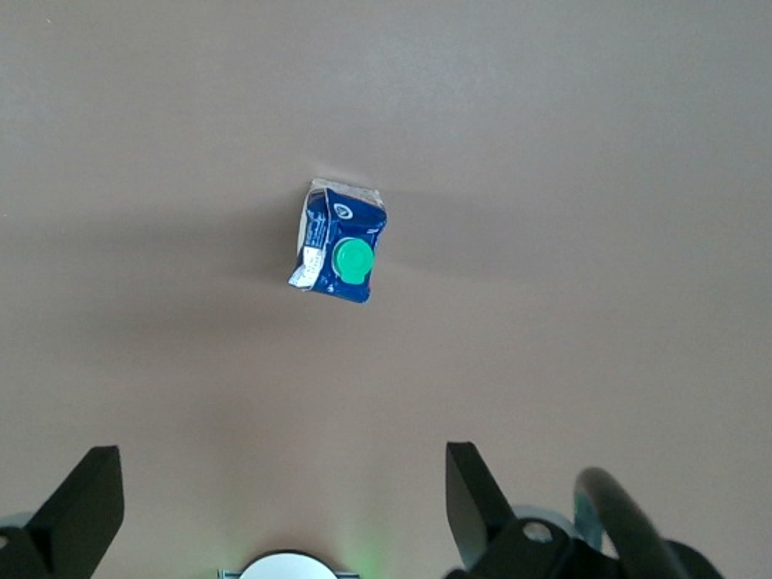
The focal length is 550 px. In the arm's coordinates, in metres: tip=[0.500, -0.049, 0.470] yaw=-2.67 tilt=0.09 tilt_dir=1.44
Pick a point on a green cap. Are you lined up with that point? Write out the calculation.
Green cap: at (353, 256)
Where the gripper would land: (321, 261)
Gap right in the picture ~ 0.026 m
Gap up in the picture ~ 0.004 m
Picture right, in the arm's axes = (cos(yaw), sin(yaw)) = (cos(-2.67), sin(-2.67)) = (-0.891, -0.454)
Picture up, in the arm's axes = (-sin(yaw), cos(yaw)) = (0.454, -0.891)
Move = gap right * picture right + gap up * picture up = 0.026 * (-0.891, -0.454) + 0.004 * (0.454, -0.891) = (-0.021, -0.015) m
Goal = tip + move = (0.500, -0.049) + (-0.021, -0.015) = (0.479, -0.064) m
Distance to move = sqrt((-0.021)**2 + (-0.015)**2) = 0.026 m
Lined up (within 0.02 m)? 0.026 >= 0.02, so no
